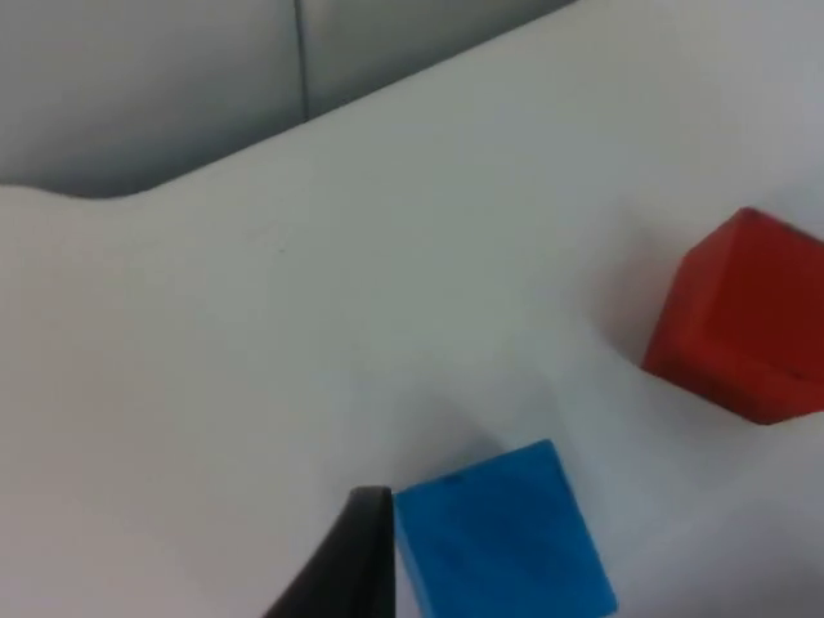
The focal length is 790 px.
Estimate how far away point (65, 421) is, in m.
0.260
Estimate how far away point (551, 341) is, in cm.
28.8
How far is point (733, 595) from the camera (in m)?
0.266
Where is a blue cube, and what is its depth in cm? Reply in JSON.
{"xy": [501, 538], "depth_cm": 21.7}
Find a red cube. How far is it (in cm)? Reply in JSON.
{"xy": [740, 316], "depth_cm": 24.6}
